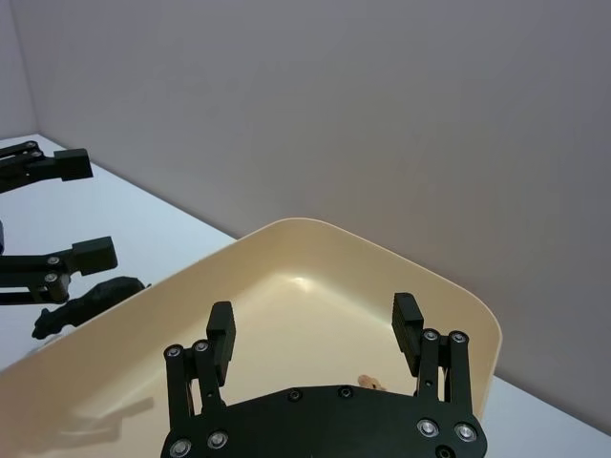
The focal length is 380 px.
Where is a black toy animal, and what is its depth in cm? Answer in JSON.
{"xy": [92, 301], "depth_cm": 33.4}
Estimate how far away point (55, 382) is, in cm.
25.7
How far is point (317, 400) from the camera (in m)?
0.11
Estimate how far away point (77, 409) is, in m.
0.28
